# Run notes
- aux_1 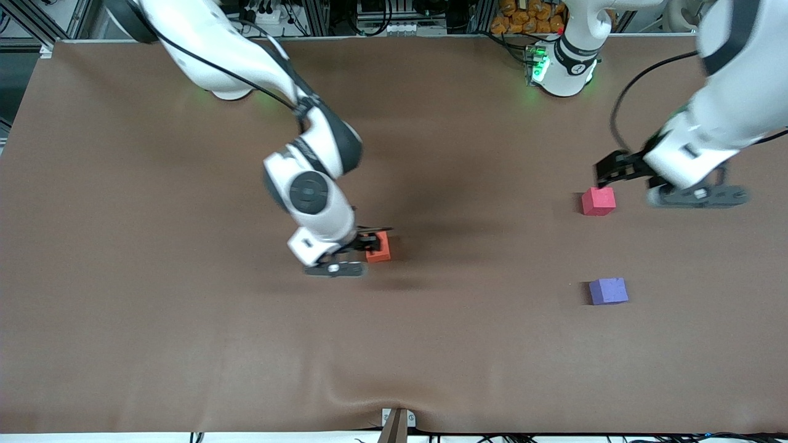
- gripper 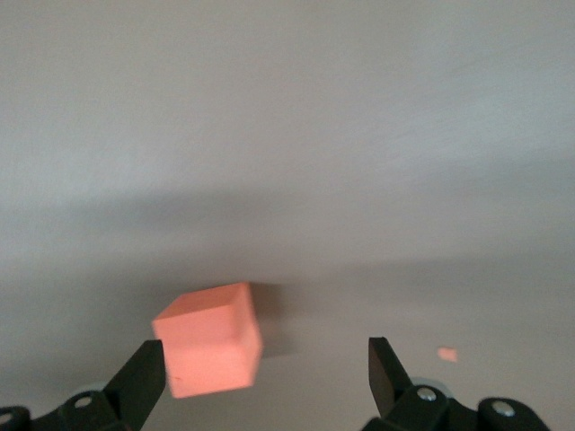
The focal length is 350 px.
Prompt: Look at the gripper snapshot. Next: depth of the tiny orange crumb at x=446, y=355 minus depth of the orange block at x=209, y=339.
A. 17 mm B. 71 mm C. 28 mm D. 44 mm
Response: B

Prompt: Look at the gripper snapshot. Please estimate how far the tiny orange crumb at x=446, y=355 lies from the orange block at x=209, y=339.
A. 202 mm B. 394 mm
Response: A

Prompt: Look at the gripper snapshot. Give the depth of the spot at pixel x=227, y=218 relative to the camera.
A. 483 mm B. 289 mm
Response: B

